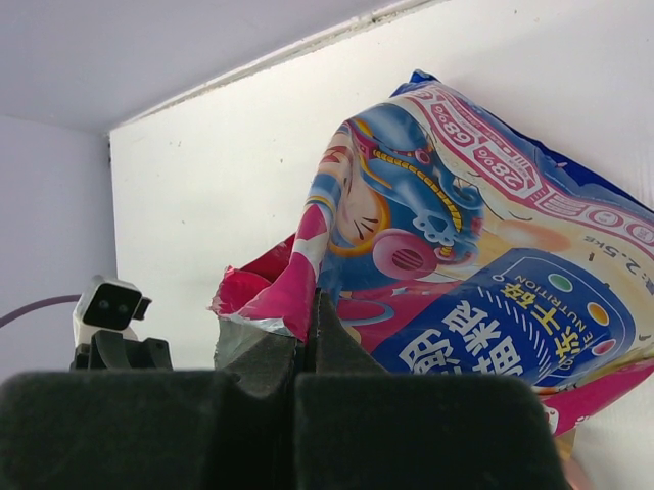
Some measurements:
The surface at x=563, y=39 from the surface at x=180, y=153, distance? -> 56.6 cm
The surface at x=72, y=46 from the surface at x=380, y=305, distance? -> 57.0 cm
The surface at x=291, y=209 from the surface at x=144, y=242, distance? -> 36.1 cm
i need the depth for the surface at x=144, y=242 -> 74.8 cm
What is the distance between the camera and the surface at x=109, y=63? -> 56.6 cm
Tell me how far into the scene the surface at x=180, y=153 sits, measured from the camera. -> 68.0 cm
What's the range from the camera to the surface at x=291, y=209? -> 54.6 cm
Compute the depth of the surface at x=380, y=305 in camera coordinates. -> 18.1 cm
